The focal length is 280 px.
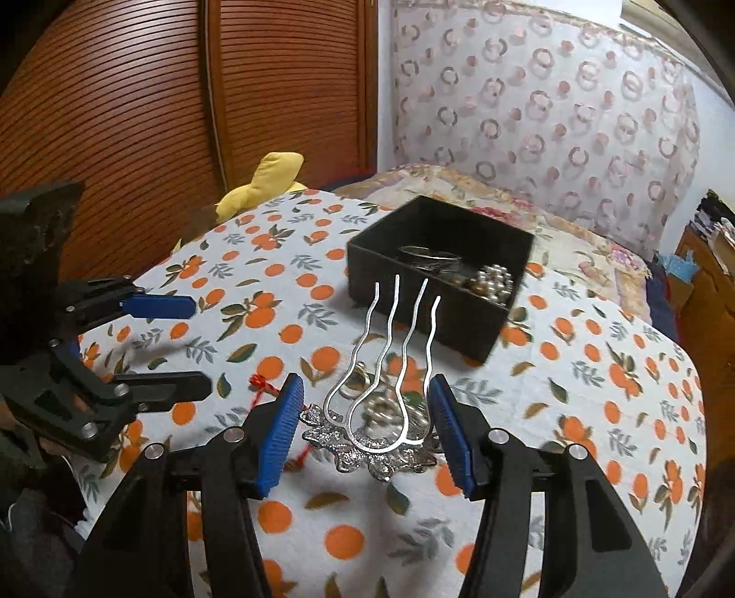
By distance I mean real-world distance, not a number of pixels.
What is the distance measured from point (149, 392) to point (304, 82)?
42.59 inches

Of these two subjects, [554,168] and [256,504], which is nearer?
[256,504]

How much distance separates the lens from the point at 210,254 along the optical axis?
1.027ft

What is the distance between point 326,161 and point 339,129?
0.524ft

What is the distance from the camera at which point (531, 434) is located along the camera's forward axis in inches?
6.07

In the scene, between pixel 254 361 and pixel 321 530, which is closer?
pixel 321 530

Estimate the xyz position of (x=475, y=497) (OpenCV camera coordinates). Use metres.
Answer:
(0.031, 0.053, 0.064)

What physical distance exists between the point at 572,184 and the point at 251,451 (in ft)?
6.992

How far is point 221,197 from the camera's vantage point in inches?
30.76

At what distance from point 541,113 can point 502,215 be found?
107.2 cm

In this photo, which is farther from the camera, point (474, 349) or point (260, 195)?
point (260, 195)

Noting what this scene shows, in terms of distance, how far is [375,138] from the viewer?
1.912 meters

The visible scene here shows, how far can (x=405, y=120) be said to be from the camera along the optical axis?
1.830m

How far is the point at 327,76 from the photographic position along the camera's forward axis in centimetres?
81.2

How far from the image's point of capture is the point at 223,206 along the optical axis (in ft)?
1.645

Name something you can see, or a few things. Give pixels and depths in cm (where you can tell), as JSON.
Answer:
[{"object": "box", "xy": [367, 262], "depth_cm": 20.7}, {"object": "silver comb", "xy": [378, 449]}]

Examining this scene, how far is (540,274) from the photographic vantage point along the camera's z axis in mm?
279

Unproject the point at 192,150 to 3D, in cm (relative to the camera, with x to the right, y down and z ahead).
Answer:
(-50.9, -46.8, 61.6)
